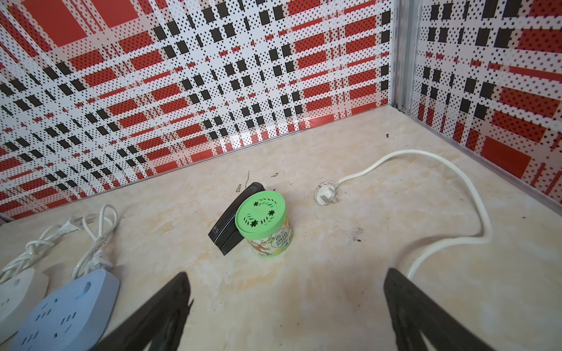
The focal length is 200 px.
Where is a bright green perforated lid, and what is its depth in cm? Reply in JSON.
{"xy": [260, 218], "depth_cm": 24.4}
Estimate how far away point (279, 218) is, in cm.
23.5
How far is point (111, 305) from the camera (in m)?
0.259
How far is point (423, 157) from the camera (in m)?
0.317
